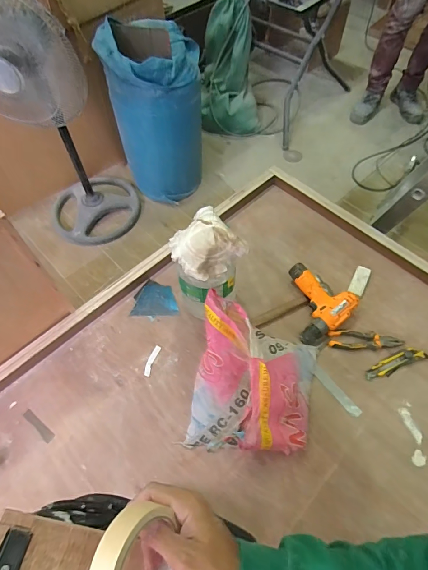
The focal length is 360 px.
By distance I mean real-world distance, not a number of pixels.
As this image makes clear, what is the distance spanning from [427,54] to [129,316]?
1732mm

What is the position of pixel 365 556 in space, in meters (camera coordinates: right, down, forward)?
(0.142, 0.256, 0.336)

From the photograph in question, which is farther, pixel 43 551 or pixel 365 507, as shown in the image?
pixel 365 507

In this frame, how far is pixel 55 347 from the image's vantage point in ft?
3.097

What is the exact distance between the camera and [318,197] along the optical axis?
44.49 inches

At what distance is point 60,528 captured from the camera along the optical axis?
0.365 metres

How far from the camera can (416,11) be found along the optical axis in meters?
1.415

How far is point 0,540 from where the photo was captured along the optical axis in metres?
0.347

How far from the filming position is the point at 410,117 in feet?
5.782

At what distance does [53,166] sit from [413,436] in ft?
5.352

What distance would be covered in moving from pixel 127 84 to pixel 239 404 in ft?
3.452

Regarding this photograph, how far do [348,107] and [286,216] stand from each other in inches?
42.36

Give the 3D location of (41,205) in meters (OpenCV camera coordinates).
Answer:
(-0.783, -0.359, 1.617)

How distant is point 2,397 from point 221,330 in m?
0.566

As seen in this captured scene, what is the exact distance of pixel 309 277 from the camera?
38.65 inches

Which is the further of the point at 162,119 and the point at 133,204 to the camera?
the point at 133,204

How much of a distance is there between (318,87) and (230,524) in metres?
2.189

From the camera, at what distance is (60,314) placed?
922mm

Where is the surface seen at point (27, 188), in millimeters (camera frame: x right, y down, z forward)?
(-806, -418, 1538)

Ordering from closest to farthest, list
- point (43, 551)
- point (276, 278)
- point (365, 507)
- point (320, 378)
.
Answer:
point (43, 551), point (365, 507), point (320, 378), point (276, 278)

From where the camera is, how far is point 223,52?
1570 millimetres

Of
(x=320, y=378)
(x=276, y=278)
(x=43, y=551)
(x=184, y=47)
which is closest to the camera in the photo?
(x=43, y=551)

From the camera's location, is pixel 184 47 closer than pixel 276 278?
No
